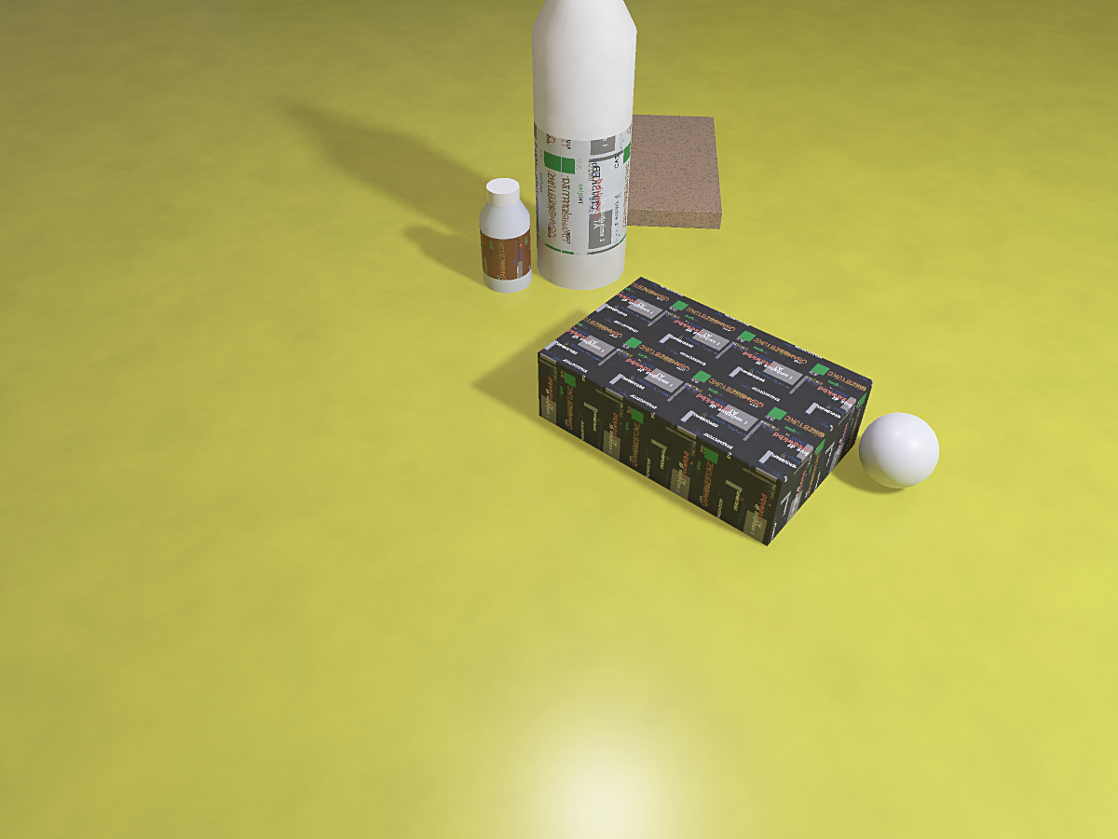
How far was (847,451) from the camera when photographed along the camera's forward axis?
28.51 inches

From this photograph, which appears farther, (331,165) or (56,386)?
(331,165)

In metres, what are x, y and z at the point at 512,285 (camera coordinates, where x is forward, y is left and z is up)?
(0.885, 0.045, 0.129)

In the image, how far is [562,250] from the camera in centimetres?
86.7

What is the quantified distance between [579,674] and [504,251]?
16.78 inches

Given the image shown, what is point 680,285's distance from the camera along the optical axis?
0.898m

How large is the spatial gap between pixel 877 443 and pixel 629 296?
0.232 meters

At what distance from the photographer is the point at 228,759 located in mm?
542

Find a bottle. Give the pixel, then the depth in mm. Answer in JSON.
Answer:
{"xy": [505, 238], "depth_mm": 848}

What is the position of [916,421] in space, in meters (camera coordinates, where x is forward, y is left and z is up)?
(0.672, -0.262, -0.002)

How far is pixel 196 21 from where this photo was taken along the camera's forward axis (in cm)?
142.8

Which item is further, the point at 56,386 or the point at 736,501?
the point at 56,386

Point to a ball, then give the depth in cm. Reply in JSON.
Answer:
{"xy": [898, 450], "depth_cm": 66.2}

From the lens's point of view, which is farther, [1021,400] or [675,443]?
[1021,400]

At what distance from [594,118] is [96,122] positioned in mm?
746

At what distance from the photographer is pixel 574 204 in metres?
0.830

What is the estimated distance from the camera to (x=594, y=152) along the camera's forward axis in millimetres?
796

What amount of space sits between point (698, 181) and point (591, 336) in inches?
14.40

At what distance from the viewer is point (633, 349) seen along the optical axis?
2.348 ft
